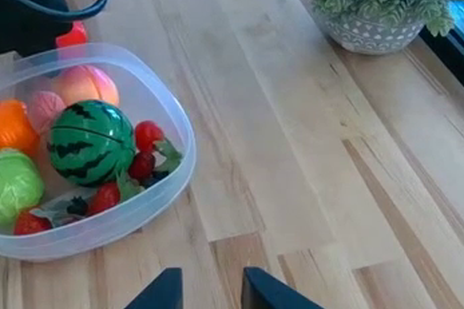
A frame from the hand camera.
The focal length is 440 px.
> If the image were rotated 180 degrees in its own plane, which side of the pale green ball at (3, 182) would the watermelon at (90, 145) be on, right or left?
Left
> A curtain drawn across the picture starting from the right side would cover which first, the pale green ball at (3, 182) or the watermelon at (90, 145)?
The watermelon
